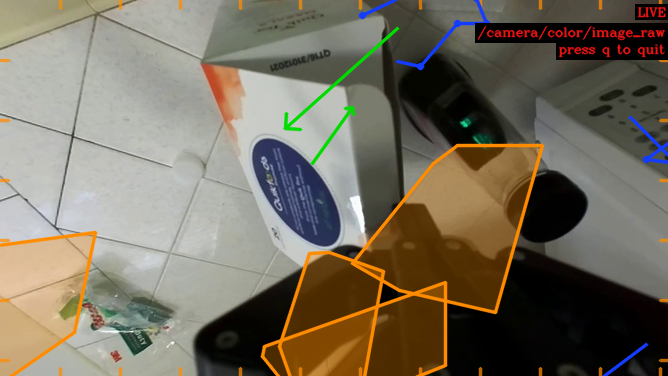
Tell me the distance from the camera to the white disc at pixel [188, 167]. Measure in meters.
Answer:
0.363
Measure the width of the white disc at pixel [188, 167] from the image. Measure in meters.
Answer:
0.029
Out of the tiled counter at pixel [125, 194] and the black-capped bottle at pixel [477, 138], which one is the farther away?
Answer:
tiled counter
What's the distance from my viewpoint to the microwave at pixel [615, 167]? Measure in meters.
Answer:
0.292
